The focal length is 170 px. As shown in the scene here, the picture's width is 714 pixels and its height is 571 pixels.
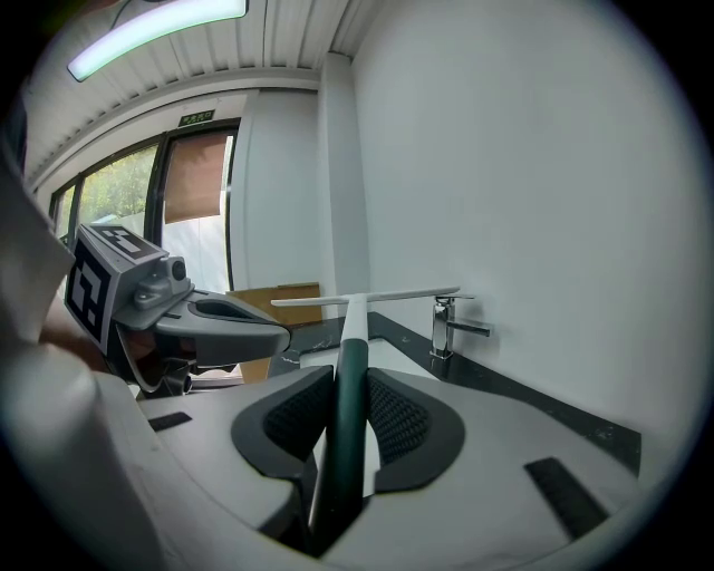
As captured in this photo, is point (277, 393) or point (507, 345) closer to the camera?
point (277, 393)

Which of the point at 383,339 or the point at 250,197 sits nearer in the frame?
the point at 383,339

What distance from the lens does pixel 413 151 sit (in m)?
0.468

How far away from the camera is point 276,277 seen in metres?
1.104

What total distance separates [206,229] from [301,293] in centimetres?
113.1

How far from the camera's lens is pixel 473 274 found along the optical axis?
1.206 feet

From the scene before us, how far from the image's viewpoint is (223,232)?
1240 millimetres

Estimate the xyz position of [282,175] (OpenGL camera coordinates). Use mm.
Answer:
(-529, 763, -1010)

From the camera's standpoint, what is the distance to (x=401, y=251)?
0.620 metres

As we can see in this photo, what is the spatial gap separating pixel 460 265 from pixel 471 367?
0.261 meters

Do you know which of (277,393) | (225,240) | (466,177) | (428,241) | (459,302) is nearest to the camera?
(277,393)

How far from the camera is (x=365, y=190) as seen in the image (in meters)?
0.782

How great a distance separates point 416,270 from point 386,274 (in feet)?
0.605

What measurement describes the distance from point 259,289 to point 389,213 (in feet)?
3.154

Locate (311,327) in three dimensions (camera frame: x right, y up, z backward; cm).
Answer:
(-20.8, -19.6, -73.1)

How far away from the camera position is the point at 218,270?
49.71 inches

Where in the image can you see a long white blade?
(402, 294)

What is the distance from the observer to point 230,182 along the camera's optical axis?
3.843 ft
